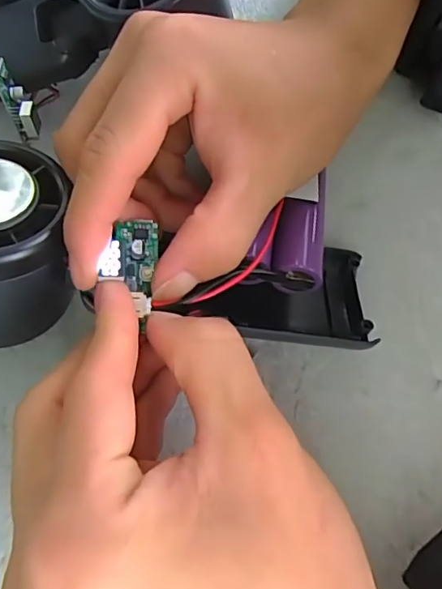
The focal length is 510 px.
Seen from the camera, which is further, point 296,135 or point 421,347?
point 421,347

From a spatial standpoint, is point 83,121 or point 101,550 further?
point 83,121

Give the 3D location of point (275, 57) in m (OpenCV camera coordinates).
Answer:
(0.017, -0.073, 0.150)

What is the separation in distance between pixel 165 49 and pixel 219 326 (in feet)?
0.26

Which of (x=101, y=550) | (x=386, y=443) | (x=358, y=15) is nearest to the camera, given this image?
(x=101, y=550)

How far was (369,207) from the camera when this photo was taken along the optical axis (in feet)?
0.73

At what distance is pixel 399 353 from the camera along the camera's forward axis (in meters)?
0.21

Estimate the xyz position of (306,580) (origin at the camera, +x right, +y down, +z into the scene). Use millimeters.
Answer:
(17, 59, 115)

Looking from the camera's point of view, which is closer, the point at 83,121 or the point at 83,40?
the point at 83,121

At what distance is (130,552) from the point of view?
4.12 inches

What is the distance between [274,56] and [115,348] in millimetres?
99

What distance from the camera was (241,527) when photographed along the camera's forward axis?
0.11 meters

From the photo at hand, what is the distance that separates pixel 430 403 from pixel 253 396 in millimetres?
101

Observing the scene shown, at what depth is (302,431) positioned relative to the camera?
19.9 cm

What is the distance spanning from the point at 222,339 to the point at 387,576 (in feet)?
0.36

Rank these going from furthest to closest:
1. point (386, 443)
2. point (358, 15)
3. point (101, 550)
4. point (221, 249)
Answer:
1. point (386, 443)
2. point (358, 15)
3. point (221, 249)
4. point (101, 550)

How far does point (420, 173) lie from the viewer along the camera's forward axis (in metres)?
0.23

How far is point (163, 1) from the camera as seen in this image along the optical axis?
0.17 metres

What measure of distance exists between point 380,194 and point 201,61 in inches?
4.52

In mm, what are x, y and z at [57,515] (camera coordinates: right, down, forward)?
(-34, 44, 106)

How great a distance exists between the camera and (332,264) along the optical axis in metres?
0.21

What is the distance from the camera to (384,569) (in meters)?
0.19

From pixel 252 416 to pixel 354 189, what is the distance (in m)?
0.13
